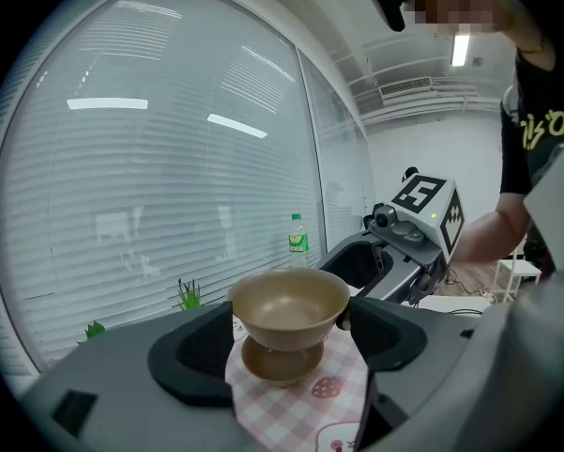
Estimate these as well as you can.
<question>Pick the farther one: the spot at pixel (416, 275) or the spot at pixel (207, 271).</question>
<answer>the spot at pixel (207, 271)</answer>
<question>Compute the depth difference, the spot at pixel (254, 271) minus the spot at pixel (197, 287).</question>
<answer>roughly 12.9 centimetres</answer>
<question>Is the spot at pixel (230, 261) set back farther from the camera than the spot at pixel (364, 179)? Return a boolean.</question>
<answer>false</answer>
<question>I'm wondering how far the spot at pixel (197, 287) is from the spot at pixel (364, 179).</question>
<answer>roughly 193.6 centimetres</answer>
<question>What's the distance to the spot at pixel (243, 159) from the camera position?</question>
<answer>roughly 40.9 centimetres</answer>
<question>what is distance between the spot at pixel (243, 159) and the spot at pixel (416, 275)</question>
<answer>roughly 47.1 centimetres</answer>
